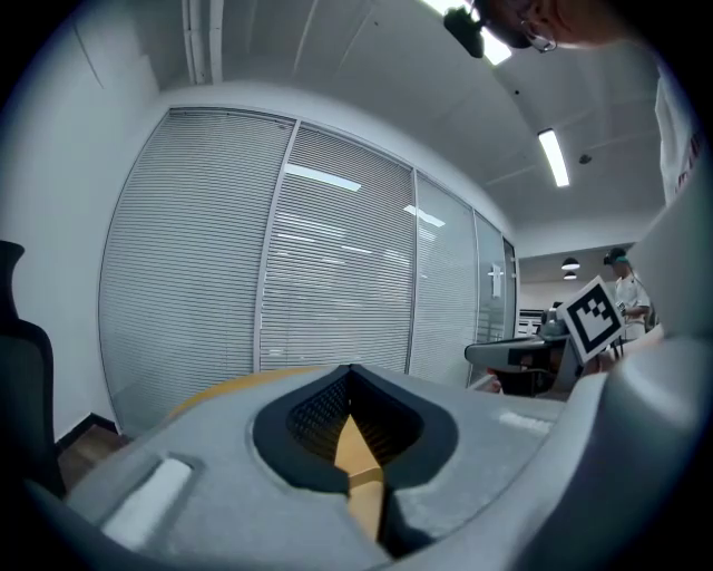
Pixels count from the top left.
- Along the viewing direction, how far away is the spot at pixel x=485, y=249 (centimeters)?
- 194.7 centimeters
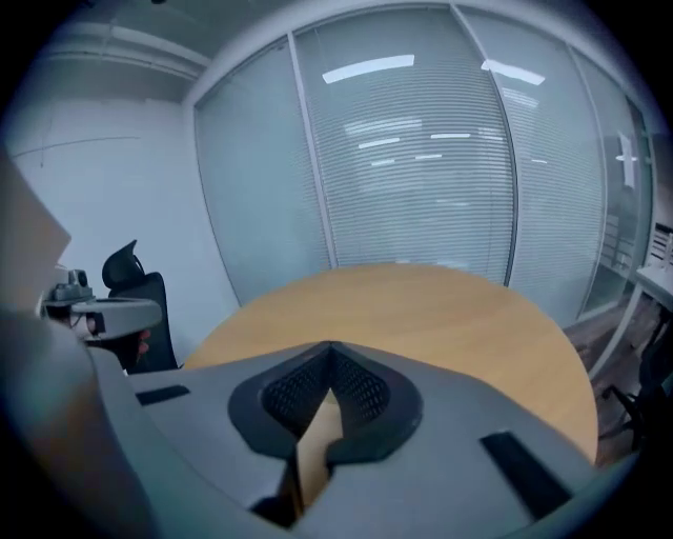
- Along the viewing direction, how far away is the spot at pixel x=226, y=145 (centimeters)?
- 87.0 centimeters
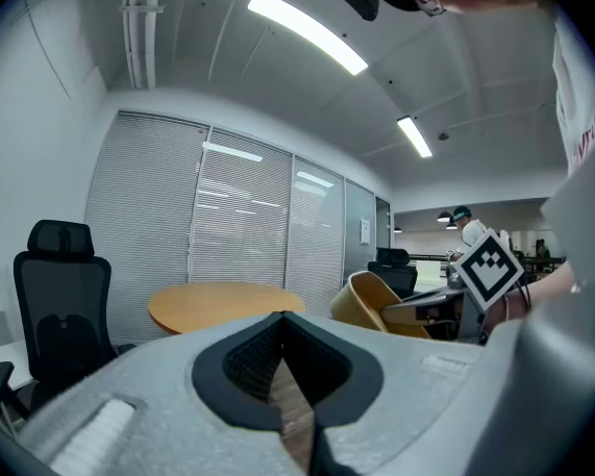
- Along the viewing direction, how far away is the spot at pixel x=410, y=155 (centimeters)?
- 330.4 centimeters
